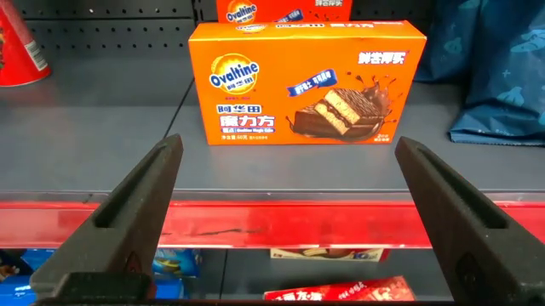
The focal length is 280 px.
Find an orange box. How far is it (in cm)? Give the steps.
Position in the image: (303, 83)
Opposite edges: (196, 84), (412, 82)
Apparent span = sqrt((412 - 196)^2 + (84 - 82)^2) = 216 px
True span ≈ 18.4 cm
Distance = focal length * true span / apparent span = 280 * 18.4 / 216 = 23.9 cm
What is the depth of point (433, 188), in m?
0.095
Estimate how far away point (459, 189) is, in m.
0.090
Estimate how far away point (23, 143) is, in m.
0.289
